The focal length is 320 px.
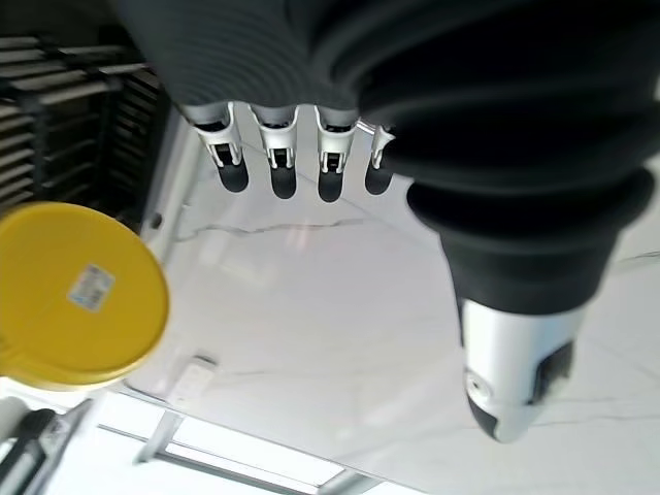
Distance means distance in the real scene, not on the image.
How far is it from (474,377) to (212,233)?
1.997ft

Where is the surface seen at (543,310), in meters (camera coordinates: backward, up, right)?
(-0.069, -0.010, 0.045)

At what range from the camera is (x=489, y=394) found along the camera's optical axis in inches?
3.76

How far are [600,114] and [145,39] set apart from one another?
8.4 cm

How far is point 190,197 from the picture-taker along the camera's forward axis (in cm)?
59.0

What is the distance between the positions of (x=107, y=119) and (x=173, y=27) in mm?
396

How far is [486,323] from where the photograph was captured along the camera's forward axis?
0.08m

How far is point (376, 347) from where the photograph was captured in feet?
2.43

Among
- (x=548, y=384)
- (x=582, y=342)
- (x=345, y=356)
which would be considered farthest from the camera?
(x=345, y=356)

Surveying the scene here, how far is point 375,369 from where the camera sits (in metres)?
0.78

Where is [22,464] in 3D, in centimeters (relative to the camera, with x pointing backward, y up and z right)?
(-34.7, -21.7, -33.8)

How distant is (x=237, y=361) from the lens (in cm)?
83.4

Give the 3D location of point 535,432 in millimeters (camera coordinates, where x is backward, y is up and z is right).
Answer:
(-796, -414, 501)

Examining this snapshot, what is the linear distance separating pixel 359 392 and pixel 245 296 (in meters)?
0.39

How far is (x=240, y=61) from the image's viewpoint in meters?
0.07

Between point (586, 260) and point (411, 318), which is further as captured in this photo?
point (411, 318)

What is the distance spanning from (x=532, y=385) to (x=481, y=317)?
28mm

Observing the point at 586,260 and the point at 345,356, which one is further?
the point at 345,356

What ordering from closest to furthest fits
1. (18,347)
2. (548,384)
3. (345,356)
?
(548,384)
(18,347)
(345,356)

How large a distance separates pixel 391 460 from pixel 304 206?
82.8 cm

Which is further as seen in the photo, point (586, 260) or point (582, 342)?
point (582, 342)

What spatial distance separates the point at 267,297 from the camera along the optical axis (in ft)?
2.32

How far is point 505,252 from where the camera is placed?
2.41 inches
